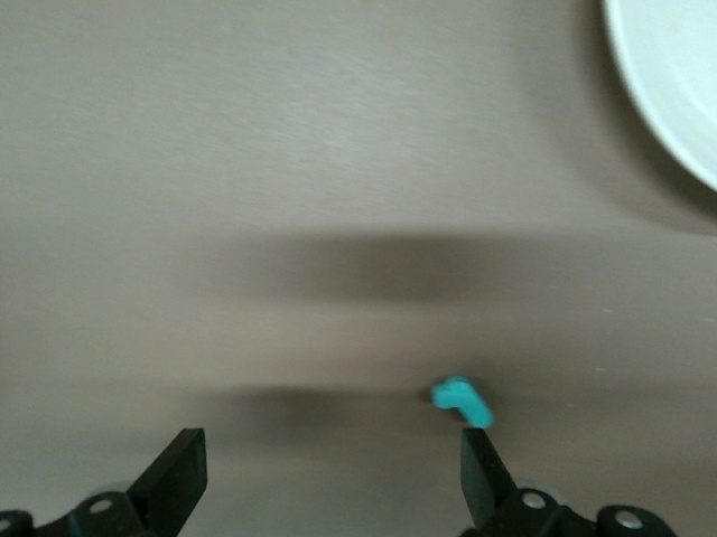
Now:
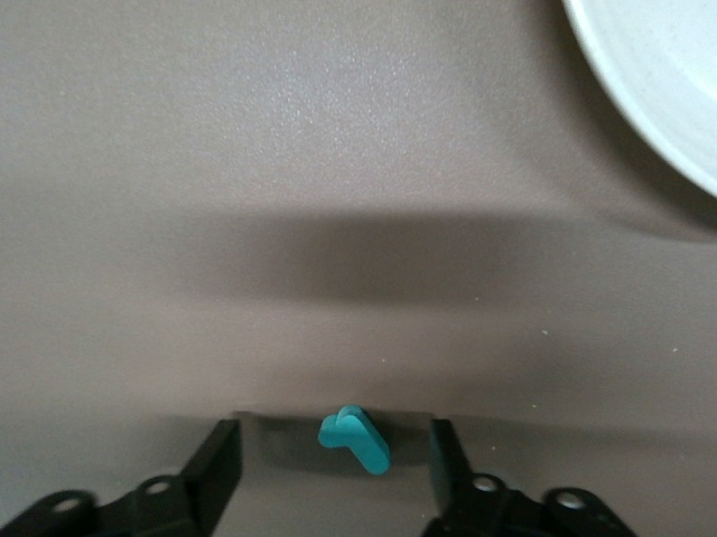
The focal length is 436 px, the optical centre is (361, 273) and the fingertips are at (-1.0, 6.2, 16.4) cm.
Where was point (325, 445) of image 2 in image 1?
[441, 407]
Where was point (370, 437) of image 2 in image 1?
[479, 400]
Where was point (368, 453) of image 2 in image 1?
[477, 411]
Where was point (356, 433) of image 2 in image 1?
[468, 397]
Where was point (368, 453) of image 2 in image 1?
[477, 411]
